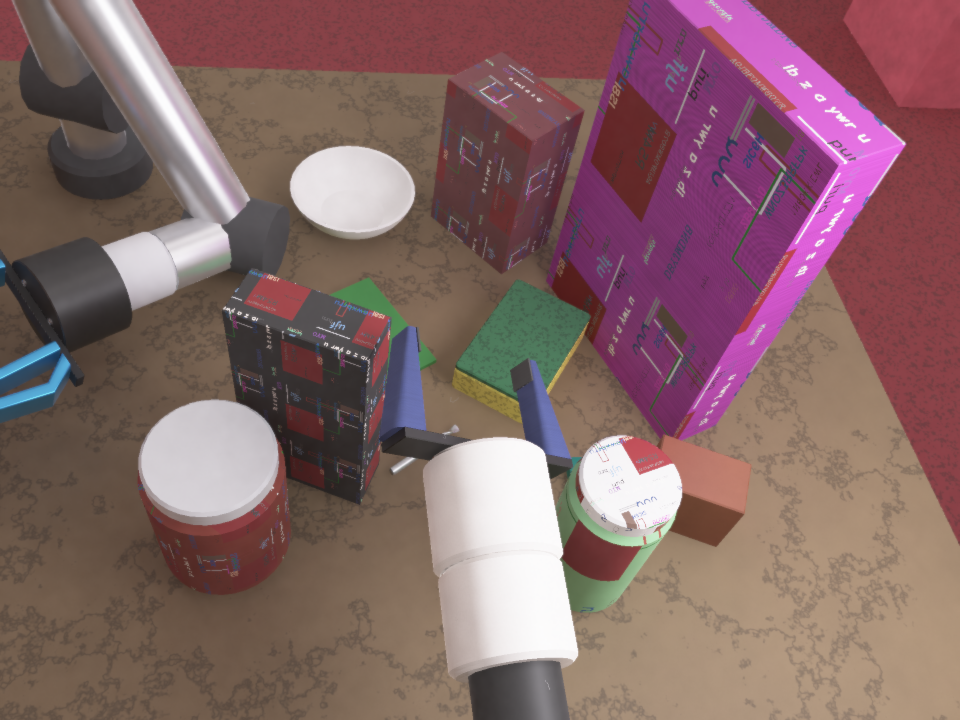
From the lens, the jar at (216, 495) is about 50.3 centimetres away.
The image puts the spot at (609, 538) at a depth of 52.1 centimetres.
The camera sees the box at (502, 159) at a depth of 70.9 centimetres.
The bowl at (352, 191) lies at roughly 82.9 centimetres from the camera.
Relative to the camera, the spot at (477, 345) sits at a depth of 70.4 centimetres.
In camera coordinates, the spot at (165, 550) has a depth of 55.2 centimetres.
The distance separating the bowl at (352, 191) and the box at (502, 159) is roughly 18.5 centimetres.
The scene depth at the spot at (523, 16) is 267.2 centimetres.
